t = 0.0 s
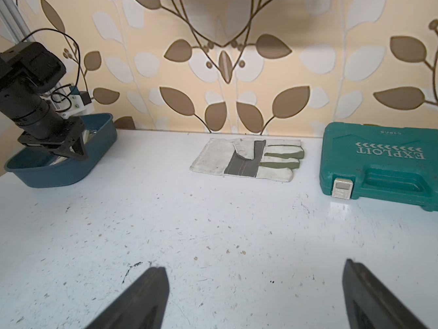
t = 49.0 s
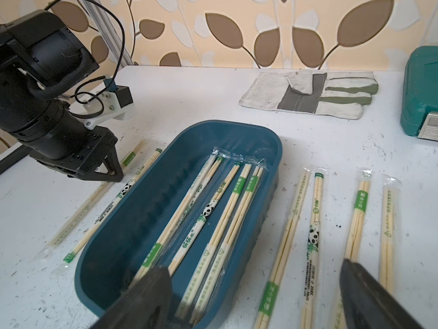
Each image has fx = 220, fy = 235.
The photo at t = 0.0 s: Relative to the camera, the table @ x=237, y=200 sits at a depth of 444 mm.
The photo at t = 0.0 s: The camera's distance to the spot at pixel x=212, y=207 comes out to 444 mm.
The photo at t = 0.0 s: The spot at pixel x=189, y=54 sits 565 mm from the camera.
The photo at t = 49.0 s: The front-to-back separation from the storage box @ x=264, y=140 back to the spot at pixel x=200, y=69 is 327 mm.
